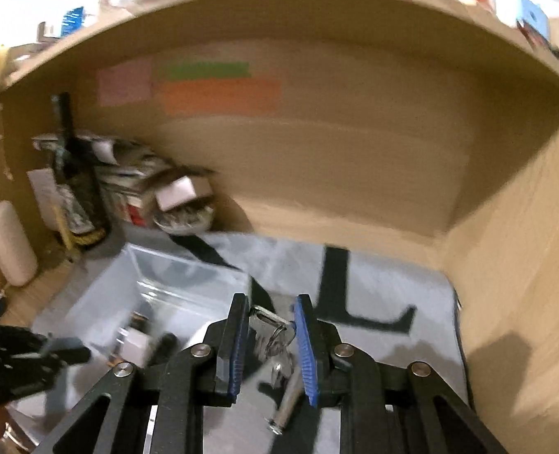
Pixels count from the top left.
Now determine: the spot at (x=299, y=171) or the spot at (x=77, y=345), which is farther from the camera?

spot at (x=299, y=171)

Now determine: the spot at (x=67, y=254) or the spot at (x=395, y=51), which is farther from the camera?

spot at (x=67, y=254)

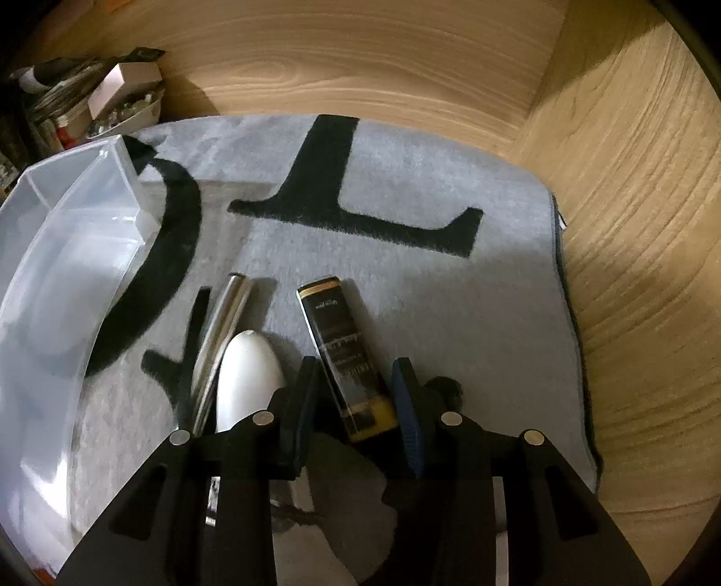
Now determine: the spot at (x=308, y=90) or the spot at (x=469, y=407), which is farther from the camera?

spot at (x=308, y=90)

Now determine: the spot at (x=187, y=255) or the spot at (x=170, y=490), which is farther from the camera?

spot at (x=187, y=255)

